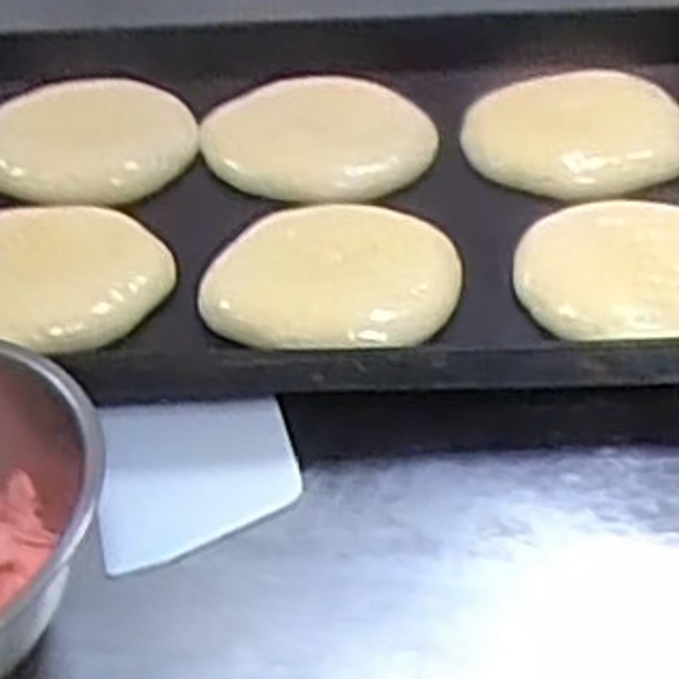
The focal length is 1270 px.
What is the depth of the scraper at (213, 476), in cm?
66.6
